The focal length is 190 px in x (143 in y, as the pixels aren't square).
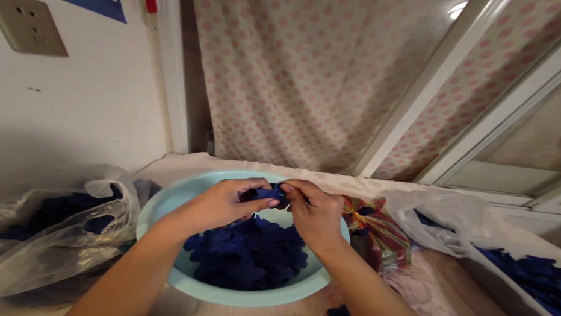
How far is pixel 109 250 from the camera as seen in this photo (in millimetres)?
217

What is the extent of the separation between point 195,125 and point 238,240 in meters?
0.816

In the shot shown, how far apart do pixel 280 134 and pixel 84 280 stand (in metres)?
0.790

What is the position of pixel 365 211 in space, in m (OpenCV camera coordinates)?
(0.206, 0.179, 0.490)

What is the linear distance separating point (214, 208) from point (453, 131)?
105.7cm

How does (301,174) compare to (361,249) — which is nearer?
(361,249)

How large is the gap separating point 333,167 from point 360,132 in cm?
25.5

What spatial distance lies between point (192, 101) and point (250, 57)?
0.348 meters

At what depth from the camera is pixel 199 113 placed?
2.730ft

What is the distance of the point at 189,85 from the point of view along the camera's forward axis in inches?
31.30

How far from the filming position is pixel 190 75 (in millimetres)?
751

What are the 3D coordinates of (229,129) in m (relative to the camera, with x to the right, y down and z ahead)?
(-0.229, -0.163, 0.839)

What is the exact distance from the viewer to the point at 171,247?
16.1cm

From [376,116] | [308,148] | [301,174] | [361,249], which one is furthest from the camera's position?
[308,148]

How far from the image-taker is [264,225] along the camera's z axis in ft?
1.280

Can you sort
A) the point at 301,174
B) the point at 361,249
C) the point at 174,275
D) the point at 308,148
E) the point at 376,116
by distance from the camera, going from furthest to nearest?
the point at 308,148, the point at 376,116, the point at 301,174, the point at 361,249, the point at 174,275

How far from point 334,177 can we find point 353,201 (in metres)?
0.312

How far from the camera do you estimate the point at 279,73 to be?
29.67 inches

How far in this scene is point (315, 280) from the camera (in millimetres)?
222

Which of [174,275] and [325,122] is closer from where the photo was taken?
[174,275]

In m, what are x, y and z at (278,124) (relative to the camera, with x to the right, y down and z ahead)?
(-0.016, -0.174, 0.808)

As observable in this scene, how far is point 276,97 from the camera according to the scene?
30.94 inches

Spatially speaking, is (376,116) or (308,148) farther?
(308,148)
